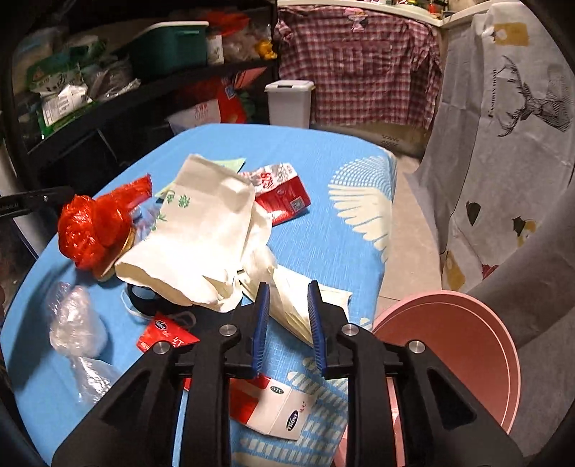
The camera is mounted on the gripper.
Query: Distance of the surface at (254, 259) from the lens in centimetres?
Result: ~14.5 centimeters.
Query: Quick one: depth of the surface at (473, 228) in centimetres?
Result: ~38.6 centimeters.
Query: Depth check: is the pink round bin at (453, 345) in front of the surface at (305, 422) from the camera's point of view? Yes or no? If it isn't there, say unknown.
Result: No.
Query: how far is it the table at (323, 223) to the surface at (431, 266)
Measure in centimetres. If it isn't there, say unknown.
Result: ~52.9 centimeters.
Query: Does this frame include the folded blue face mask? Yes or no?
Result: No.
Query: Find a red-and-white box. Give the pixel, then the depth in centimetres. If it isn't there, say unknown.
Result: (273, 410), 9.3 centimeters
